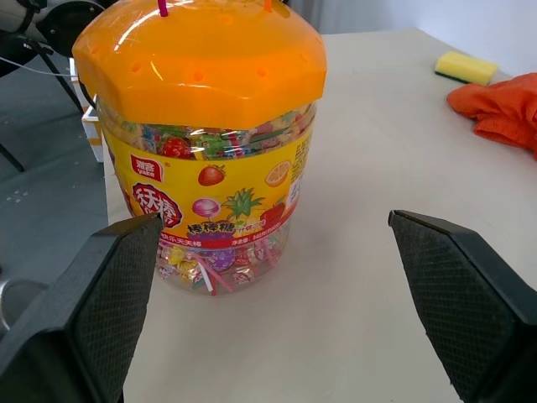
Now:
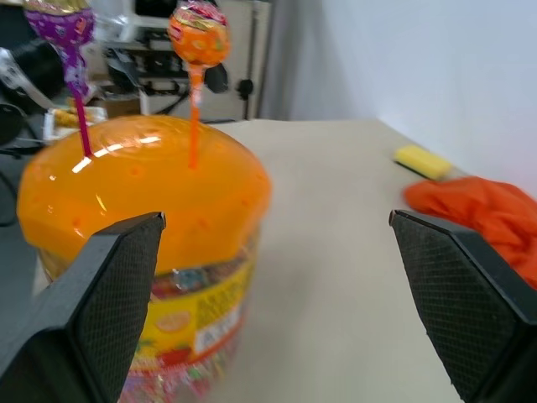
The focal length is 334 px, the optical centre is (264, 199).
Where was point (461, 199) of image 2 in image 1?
[513, 96]
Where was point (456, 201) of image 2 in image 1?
[507, 98]
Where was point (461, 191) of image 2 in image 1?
[513, 88]
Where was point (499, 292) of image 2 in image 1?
on the gripper
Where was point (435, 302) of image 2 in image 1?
on the gripper
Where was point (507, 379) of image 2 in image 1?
on the gripper
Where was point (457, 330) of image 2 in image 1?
on the gripper
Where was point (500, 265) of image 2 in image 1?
on the gripper
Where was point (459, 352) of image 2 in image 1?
on the gripper
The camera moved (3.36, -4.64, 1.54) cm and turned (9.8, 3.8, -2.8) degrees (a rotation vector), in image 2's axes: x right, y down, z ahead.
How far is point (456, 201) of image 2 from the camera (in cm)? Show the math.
Same point in image 1: (507, 98)
Lens distortion: small
Without the rotation = (507, 98) rotated by (-9.8, -3.8, 2.8) degrees = (471, 171)
Shift in y = 171 − 201 = -30 px
Pixels from centre = 171 − 199 = -28 px
Depth = (focal length × move down − pixels from centre × move ahead) / shift = (334 × (-4.64) − (-28) × 1.54) / (-30) = (-1549.76 − (-43.12)) / (-30) = -1506.64 / (-30) = 50.2 cm
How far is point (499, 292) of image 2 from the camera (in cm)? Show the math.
Same point in image 1: it moves with the camera, so can't triangulate
Estimated depth ≈ 6.0 cm
